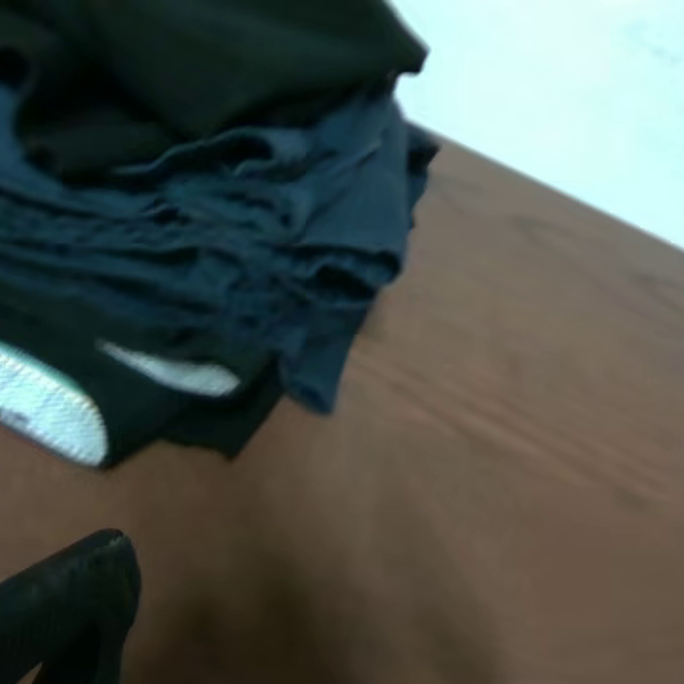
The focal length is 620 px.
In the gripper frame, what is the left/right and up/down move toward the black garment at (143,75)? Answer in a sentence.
To point right at the black garment at (143,75), I need to shift 10.0 cm to the left and 6.2 cm up.
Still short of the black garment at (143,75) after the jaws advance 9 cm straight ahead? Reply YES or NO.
YES
